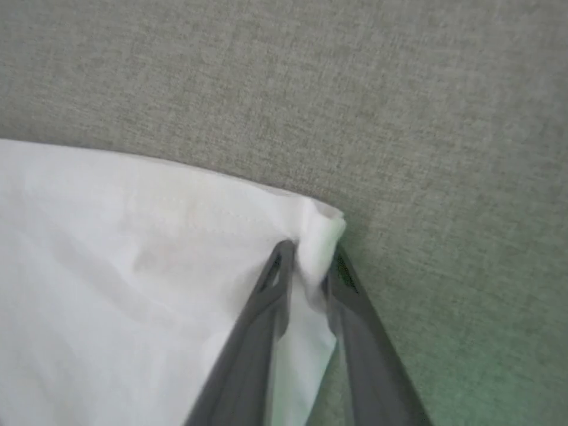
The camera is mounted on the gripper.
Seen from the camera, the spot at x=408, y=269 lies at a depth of 80 mm.
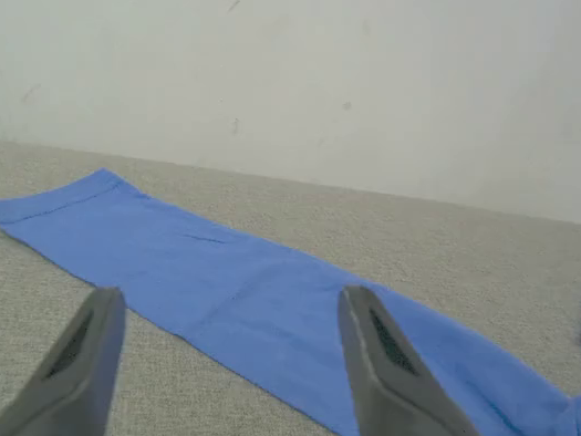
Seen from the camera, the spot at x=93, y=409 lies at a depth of 81 mm.
